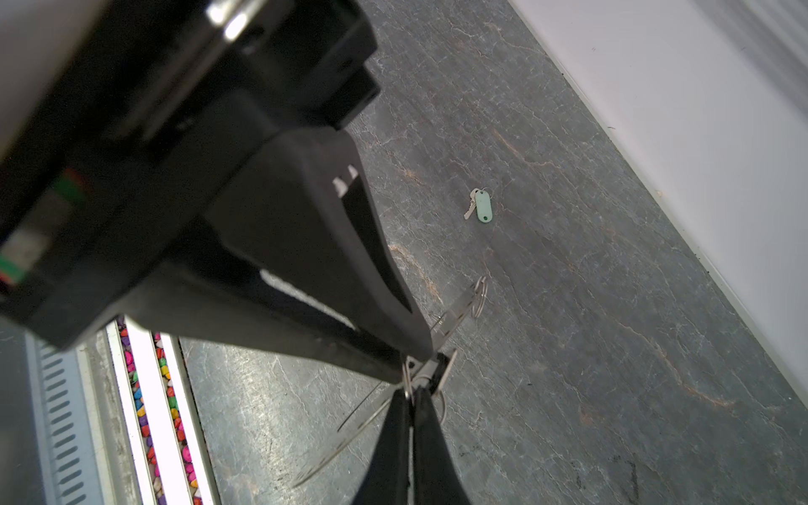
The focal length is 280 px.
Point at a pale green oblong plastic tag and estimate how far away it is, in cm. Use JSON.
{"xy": [484, 200], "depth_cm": 42.6}
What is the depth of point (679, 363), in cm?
38.9
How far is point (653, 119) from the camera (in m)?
0.46
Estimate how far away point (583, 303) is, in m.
0.40
